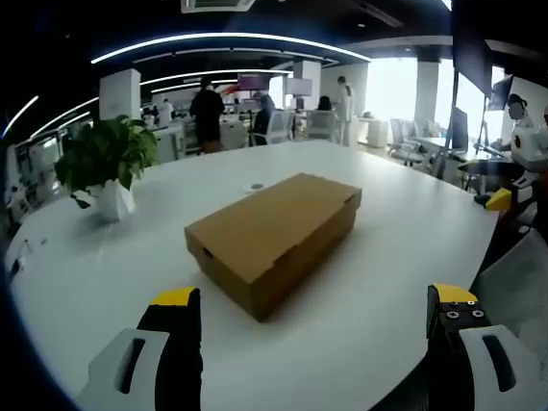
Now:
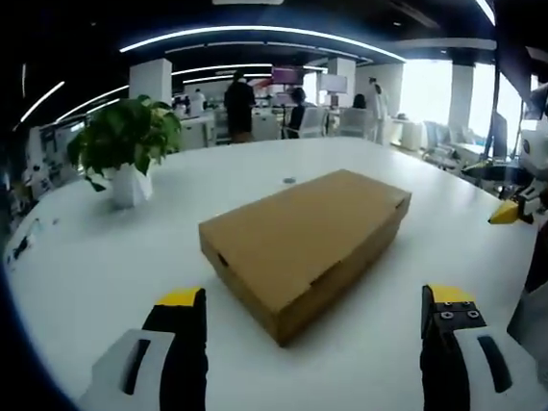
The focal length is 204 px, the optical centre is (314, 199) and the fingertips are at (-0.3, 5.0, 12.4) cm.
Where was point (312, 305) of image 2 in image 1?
[281, 282]
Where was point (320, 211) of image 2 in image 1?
[282, 209]
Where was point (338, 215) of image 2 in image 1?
[297, 211]
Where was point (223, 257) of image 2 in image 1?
[208, 250]
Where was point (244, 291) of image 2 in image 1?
[225, 273]
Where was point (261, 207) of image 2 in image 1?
[235, 209]
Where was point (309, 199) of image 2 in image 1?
[273, 201]
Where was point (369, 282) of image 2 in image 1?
[330, 265]
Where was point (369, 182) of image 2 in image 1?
[324, 182]
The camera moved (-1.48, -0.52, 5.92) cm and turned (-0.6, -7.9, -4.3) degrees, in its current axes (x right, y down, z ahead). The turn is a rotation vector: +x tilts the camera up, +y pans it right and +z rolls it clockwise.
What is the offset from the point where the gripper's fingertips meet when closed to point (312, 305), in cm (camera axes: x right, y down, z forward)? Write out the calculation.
Match in image 1: (281, 282)
Lens distortion: too large to triangulate
Depth: about 18.2 cm
Right of the camera: about -0.1 cm
Down from the camera: about 10.5 cm
Offset = (right, down, depth) - fingertips = (-0.1, 10.5, 18.2) - (-0.3, 5.0, 12.4) = (0.2, 5.5, 5.8) cm
Between the fingers? no
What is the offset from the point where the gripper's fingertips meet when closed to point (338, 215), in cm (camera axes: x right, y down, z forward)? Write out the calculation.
Match in image 1: (297, 211)
Lens distortion: small
Corrected for the turn = (297, 211) rotated by (0.6, 7.9, 4.3) degrees = (324, 209)
Parallax in x = 324 - 338 = -14 px
Pixels from centre = 324 - 314 = 10 px
Depth = (focal length * move right - pixels from centre * move ahead) / parallax = (204 * (-1.48) - 10 * 5.92) / (-14) = (-301.92 - 59.2) / (-14) = -361.12 / (-14) = 25.8 cm
Right of the camera: about 3.2 cm
Down from the camera: about 2.0 cm
Offset = (right, down, depth) - fingertips = (3.2, 2.0, 25.8) - (-0.3, 5.0, 12.4) = (3.5, -3.0, 13.4) cm
Between the fingers? no
